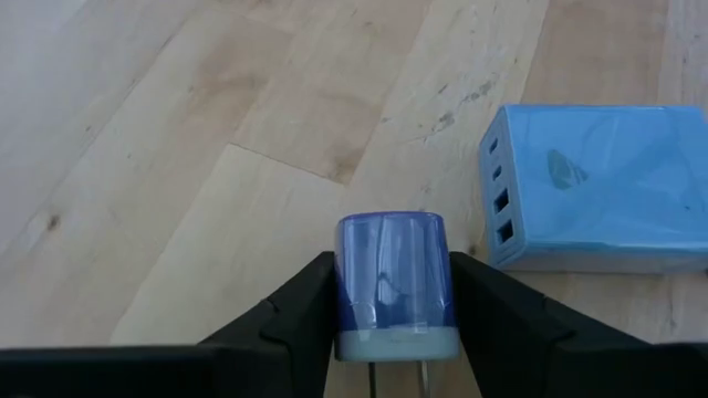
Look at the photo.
Q1. To centre the pale blue cube at column 596, row 187, which direction would be counterproductive to pan, left or right?
A1. left

Q2. If you crop this photo a little at a time from the bottom edge, which of the pale blue cube at column 596, row 187 or the small purple-blue cube at column 395, row 283 gets cut off first?
A2. the small purple-blue cube

Q3. Answer true or false: the pale blue cube at column 596, row 187 is to the right of the small purple-blue cube at column 395, row 283.
A3. true

